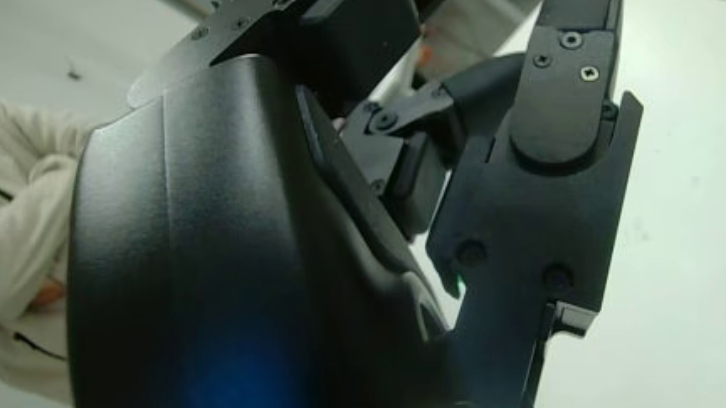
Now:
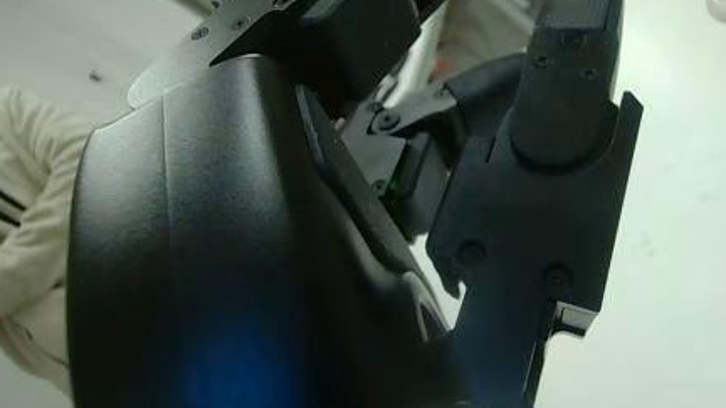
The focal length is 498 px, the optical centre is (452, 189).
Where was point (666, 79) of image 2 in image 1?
[657, 61]
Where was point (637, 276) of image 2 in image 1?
[631, 261]
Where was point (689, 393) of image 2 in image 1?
[687, 376]
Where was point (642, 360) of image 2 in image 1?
[639, 344]
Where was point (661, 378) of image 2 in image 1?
[658, 362]
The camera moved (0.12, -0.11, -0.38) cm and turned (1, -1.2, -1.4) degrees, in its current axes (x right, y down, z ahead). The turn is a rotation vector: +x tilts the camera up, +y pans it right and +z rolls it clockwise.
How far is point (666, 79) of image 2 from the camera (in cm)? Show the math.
Same point in image 1: (657, 61)
Lens distortion: small
Corrected for the turn = (657, 61) rotated by (-1, 1.2, 1.4) degrees = (671, 74)
Shift in x = 671 − 666 = 5 px, too small to triangulate
Depth by eye ≈ 33.1 cm
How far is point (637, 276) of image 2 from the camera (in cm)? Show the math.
Same point in image 1: (631, 261)
Lens distortion: small
Corrected for the turn = (631, 261) rotated by (-1, 1.2, 1.4) degrees = (641, 275)
Shift in x = 641 − 637 = 4 px, too small to triangulate
Depth by eye ≈ 26.9 cm
